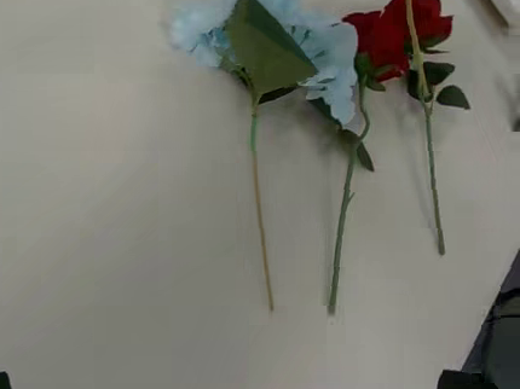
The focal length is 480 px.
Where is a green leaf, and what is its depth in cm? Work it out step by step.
Location: (452, 96)
Opposite edges: (439, 93), (466, 98)
Size in pixels = sqrt((466 - 439)^2 + (98 - 93)^2) = 27 px
Physical size: about 3.4 cm
Depth = focal length * physical size / size in pixels = 480 * 3.4 / 27 = 60.4 cm
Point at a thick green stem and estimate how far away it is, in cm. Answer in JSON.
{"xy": [347, 195], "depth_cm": 49.1}
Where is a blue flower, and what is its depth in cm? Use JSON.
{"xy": [333, 50], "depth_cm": 40.1}
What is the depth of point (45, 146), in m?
0.36
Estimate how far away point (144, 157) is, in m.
0.40
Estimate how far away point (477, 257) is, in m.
0.57
